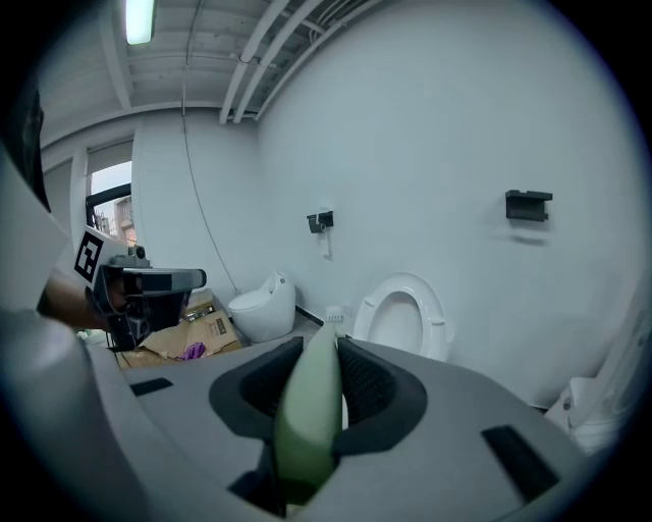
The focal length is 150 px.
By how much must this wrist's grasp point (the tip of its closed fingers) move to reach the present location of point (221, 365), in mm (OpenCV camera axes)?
(-43, -3, -47)

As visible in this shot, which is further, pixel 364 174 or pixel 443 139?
pixel 364 174

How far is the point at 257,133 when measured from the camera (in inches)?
62.98

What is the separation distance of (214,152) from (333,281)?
6.646 ft

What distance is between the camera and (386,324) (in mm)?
578

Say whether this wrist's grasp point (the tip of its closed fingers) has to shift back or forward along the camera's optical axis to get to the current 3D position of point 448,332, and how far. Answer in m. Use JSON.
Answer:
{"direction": "forward", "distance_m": 0.312}

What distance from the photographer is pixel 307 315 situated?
1.720 m

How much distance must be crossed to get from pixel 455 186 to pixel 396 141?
0.365m

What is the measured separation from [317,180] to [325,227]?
1.220 feet

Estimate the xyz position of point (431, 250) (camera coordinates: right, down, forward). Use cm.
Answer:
(52.1, -6.4, 65.4)

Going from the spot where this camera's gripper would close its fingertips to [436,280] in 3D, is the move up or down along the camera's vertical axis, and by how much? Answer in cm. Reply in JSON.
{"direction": "down", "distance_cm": 3.3}

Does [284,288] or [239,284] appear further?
[239,284]

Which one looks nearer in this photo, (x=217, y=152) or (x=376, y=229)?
(x=376, y=229)

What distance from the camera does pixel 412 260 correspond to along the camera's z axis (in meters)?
0.742

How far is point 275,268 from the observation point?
202.7 centimetres

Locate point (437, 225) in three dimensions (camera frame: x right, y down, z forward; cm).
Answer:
(52.7, -17.5, 60.7)

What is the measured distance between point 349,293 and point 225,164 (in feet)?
6.586

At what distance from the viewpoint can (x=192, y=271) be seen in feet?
0.523

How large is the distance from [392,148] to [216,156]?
1.924 metres

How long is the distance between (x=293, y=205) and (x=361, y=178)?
29.33 inches

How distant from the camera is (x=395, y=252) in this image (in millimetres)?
800

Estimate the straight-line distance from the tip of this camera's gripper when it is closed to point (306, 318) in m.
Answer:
1.753

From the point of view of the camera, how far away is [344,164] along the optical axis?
34.45 inches

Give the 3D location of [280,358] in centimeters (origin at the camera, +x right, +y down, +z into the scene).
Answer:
(-2.6, 5.7, 8.3)

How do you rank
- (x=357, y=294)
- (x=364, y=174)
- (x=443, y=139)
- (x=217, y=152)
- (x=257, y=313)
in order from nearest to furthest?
(x=443, y=139) < (x=364, y=174) < (x=357, y=294) < (x=257, y=313) < (x=217, y=152)

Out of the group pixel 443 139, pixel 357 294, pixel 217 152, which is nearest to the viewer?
pixel 443 139

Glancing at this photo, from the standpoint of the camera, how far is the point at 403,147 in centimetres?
60.1
